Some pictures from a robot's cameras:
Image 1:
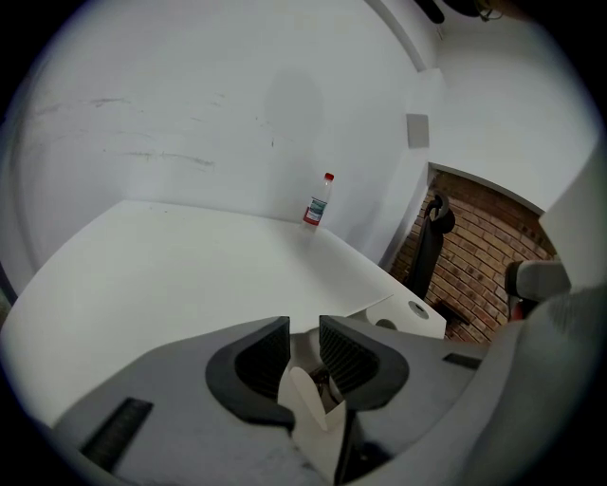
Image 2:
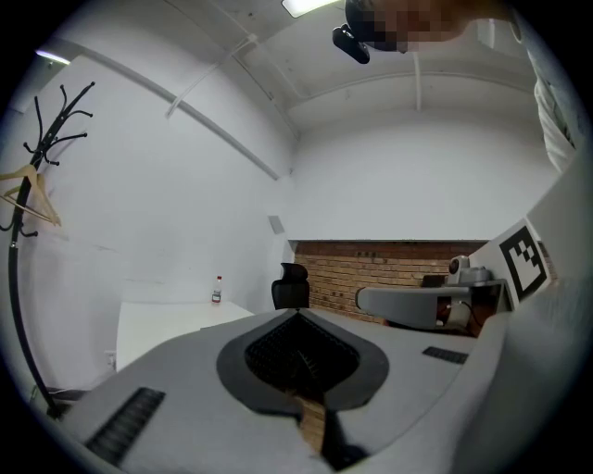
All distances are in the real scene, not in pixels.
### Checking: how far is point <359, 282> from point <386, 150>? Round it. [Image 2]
It comes to 57 inches.

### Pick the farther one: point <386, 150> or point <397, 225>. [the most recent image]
It would be point <386, 150>.

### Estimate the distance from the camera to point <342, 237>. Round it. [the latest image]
Around 52 inches.

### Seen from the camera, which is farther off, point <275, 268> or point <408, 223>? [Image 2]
Point <275, 268>, I'd say.

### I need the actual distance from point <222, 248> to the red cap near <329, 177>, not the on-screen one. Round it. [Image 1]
Estimated: 17 inches.

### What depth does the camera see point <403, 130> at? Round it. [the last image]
Depth: 45 inches.

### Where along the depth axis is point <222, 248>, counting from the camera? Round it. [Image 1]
Around 11 inches.

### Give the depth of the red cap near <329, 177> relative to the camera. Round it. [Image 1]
Close to 19 inches.

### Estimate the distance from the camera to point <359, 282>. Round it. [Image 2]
It's about 50 inches away.

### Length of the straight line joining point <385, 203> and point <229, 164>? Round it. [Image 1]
Roughly 39 inches in a straight line.

